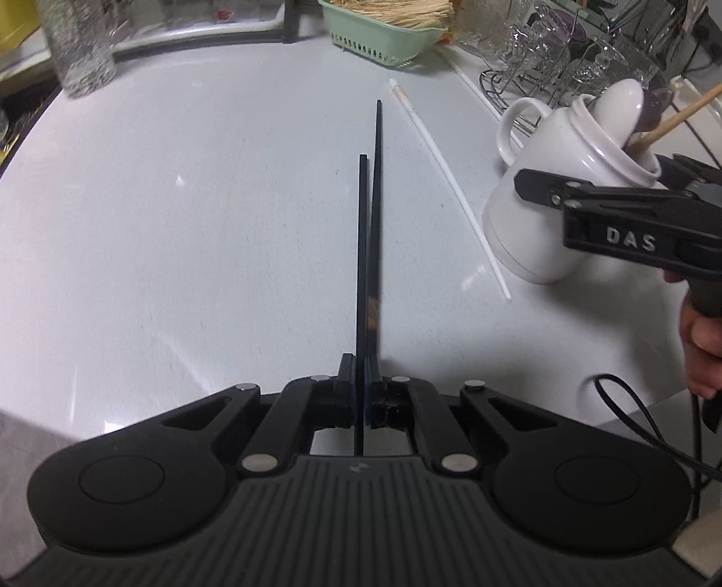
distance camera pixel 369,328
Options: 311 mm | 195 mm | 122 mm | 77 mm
195 mm
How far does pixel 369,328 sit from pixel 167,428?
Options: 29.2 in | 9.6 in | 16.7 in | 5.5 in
5.5 in
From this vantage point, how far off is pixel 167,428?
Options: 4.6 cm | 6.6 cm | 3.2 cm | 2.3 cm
6.6 cm
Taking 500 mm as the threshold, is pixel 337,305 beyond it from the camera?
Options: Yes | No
No
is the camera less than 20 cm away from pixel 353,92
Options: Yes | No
No
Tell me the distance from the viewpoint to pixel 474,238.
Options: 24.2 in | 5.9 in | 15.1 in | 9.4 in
9.4 in
